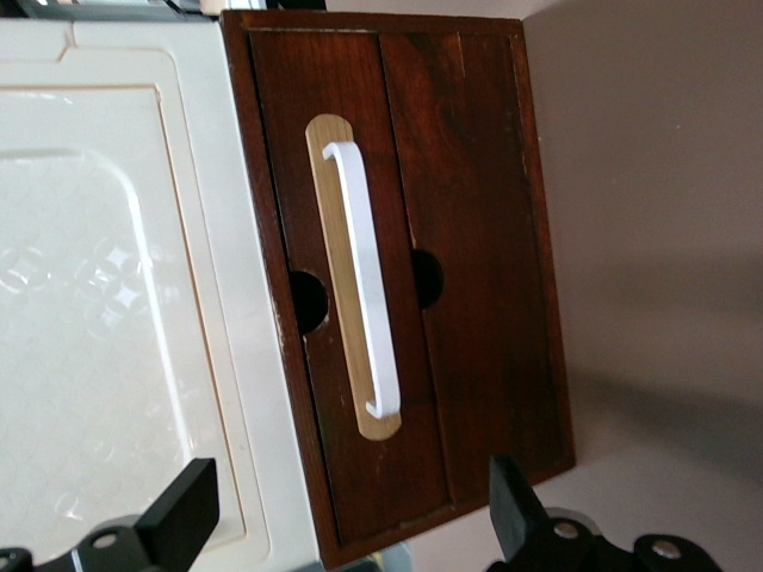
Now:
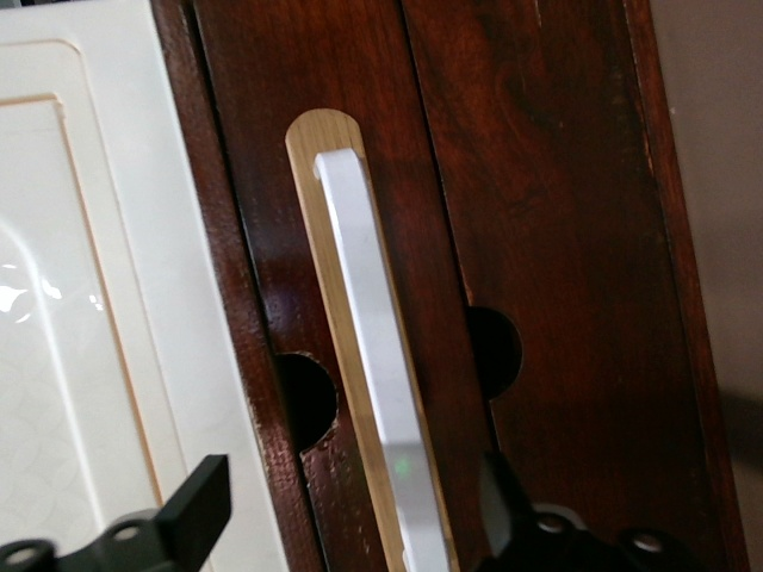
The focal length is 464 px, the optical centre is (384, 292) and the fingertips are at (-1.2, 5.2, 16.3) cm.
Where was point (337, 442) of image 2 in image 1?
[327, 331]
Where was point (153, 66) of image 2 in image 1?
[222, 74]
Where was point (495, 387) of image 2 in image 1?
[426, 302]
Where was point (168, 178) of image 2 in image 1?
[228, 148]
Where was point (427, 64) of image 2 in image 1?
[395, 93]
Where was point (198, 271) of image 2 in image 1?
[244, 211]
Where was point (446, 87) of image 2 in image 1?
[406, 109]
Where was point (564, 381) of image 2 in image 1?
[469, 301]
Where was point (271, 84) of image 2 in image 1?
[297, 94]
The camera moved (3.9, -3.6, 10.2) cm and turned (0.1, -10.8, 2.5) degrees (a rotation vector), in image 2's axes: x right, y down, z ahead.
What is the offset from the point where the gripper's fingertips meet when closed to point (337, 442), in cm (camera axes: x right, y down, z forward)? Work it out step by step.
In image 1: (327, 331)
Lens distortion: small
Corrected for the turn = (327, 331) rotated by (-0.1, 10.8, -2.5) degrees = (417, 332)
Disparity in y = 332 - 442 = -110 px
Pixels from centre = 332 - 292 = 40 px
Depth = (focal length * move down - pixels from centre * move ahead) / disparity = (464 * (-3.6) - 40 * 10.2) / (-110) = (-1670.4 - 408) / (-110) = -2078.4 / (-110) = 18.9 cm
Right of the camera = (x - centre x) * depth / focal length = (337 - 384) * 18.9 / 464 = -1.9 cm
Down from the camera = (y - centre y) * depth / focal length = (442 - 292) * 18.9 / 464 = 6.1 cm
From the fingertips = (right, down, depth) - fingertips = (-1.9, 6.1, 18.9) - (-1.2, 5.2, 16.3) = (-0.7, 0.9, 2.6) cm
Between the fingers? no
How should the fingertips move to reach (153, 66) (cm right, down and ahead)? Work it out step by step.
In image 1: (222, 74)
Lens distortion: small
Corrected for the turn = (222, 74) rotated by (-0.1, 10.8, -2.5) degrees = (306, 90)
Disparity in x = 306 - 153 = 153 px
Pixels from centre = 306 - 384 = -78 px
Depth = (focal length * move right - pixels from centre * move ahead) / disparity = (464 * 3.9 - (-78) * 10.2) / 153 = (1809.6 - (-795.6)) / 153 = 2605.2 / 153 = 17.0 cm
Right of the camera = (x - centre x) * depth / focal length = (153 - 384) * 17.0 / 464 = -8.5 cm
Down from the camera = (y - centre y) * depth / focal length = (66 - 292) * 17.0 / 464 = -8.3 cm
From the fingertips = (right, down, depth) - fingertips = (-8.5, -8.3, 17.0) - (-1.2, 5.2, 16.3) = (-7.3, -13.5, 0.7) cm
Between the fingers? no
